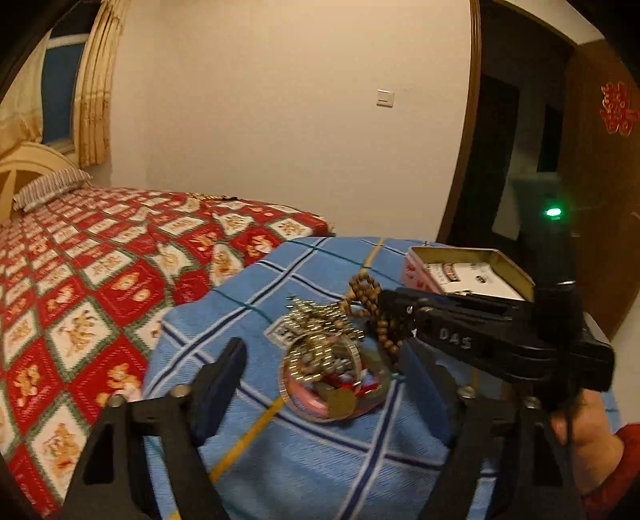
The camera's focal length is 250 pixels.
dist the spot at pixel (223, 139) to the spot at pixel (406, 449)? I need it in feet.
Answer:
5.6
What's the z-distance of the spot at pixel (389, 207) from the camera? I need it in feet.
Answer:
4.3
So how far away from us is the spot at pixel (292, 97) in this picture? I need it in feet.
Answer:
3.7
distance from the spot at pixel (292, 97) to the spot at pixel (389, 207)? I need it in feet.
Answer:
2.8
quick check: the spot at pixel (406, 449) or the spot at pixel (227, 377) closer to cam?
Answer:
spot at pixel (227, 377)
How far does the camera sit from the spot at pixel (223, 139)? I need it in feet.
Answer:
4.4
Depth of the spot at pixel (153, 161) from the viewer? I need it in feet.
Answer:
5.1
